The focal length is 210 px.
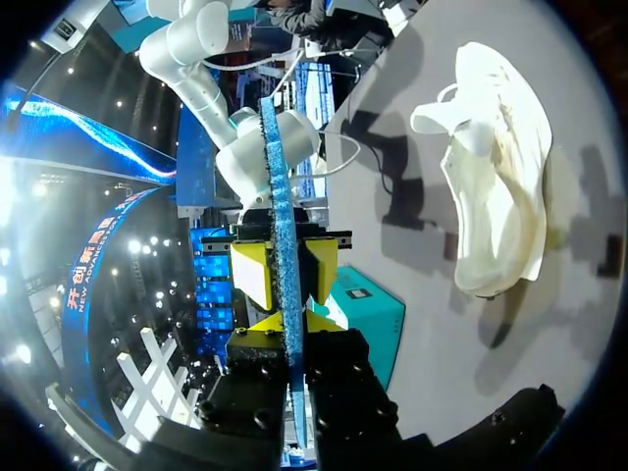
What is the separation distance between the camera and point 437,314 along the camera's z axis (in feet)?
0.979

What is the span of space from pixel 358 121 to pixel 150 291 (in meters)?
5.834

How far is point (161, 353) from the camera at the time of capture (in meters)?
3.682

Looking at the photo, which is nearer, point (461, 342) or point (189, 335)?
point (461, 342)

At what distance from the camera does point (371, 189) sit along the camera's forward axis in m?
0.545

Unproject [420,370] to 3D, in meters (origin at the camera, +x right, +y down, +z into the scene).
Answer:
(0.235, 0.281, 0.317)

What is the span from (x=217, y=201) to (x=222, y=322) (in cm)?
460.0

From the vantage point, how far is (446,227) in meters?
0.281

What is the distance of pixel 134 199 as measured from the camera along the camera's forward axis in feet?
11.455

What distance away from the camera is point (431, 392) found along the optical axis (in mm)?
266

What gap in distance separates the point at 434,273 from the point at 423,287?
0.044 m

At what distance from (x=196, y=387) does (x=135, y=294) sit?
157.01 inches

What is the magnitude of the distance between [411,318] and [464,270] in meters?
0.284

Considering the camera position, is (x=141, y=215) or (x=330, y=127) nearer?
(x=330, y=127)

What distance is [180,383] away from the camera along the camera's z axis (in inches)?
155.69

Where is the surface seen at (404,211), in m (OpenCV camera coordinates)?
(0.203, -0.049, 0.399)

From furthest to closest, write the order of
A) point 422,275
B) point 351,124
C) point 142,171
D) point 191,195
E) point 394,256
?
1. point 142,171
2. point 191,195
3. point 351,124
4. point 394,256
5. point 422,275

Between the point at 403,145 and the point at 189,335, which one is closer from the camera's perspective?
the point at 403,145

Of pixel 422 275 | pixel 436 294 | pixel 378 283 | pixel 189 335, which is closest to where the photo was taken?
pixel 436 294

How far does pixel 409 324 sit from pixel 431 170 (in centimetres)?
31.4

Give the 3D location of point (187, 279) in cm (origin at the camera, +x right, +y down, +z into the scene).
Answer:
(-357.0, 131.3, 537.4)

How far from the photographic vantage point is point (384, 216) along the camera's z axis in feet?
1.606

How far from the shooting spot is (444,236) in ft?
0.947
